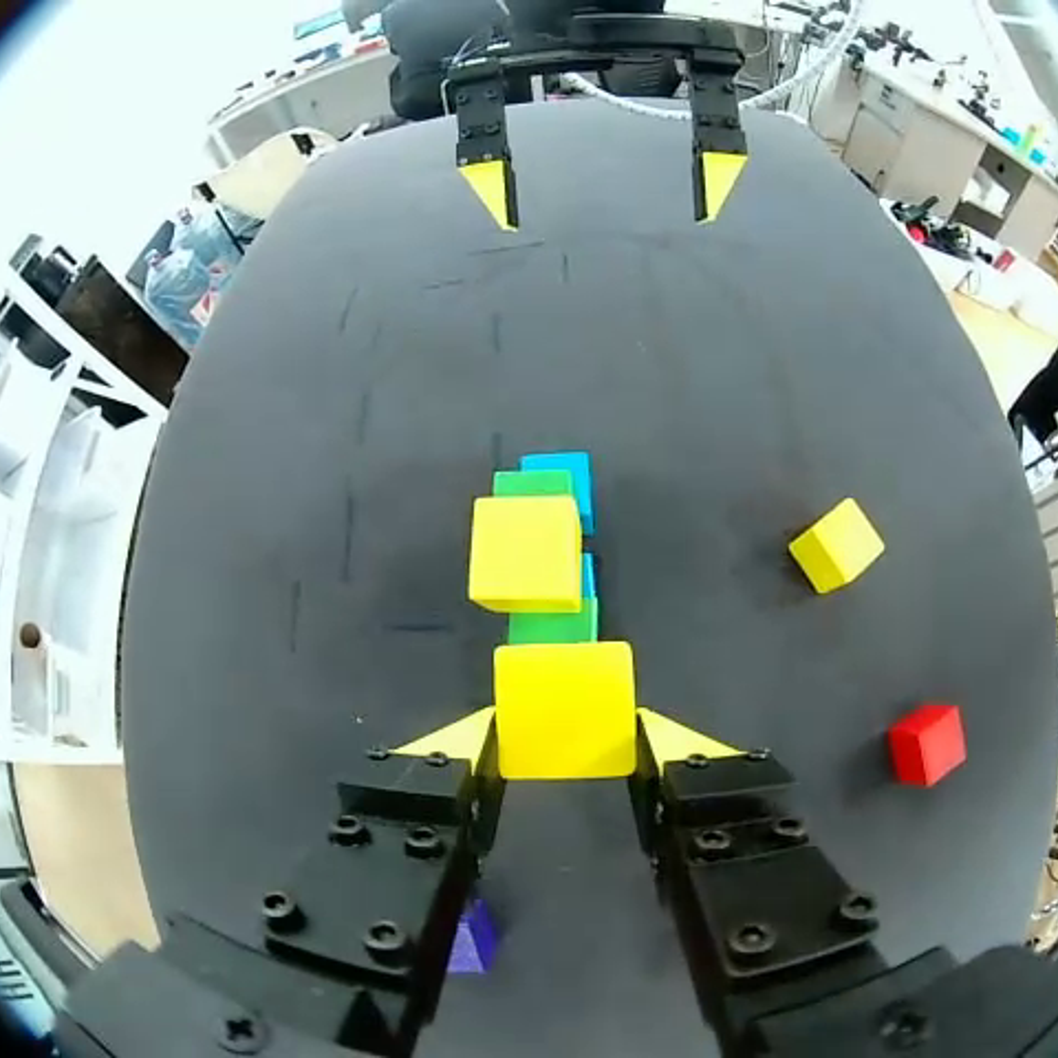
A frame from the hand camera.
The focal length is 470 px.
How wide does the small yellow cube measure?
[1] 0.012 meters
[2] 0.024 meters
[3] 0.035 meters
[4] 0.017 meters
[3] 0.035 meters
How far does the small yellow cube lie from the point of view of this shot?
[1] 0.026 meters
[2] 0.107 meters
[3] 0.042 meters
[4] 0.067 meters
[2] 0.107 meters
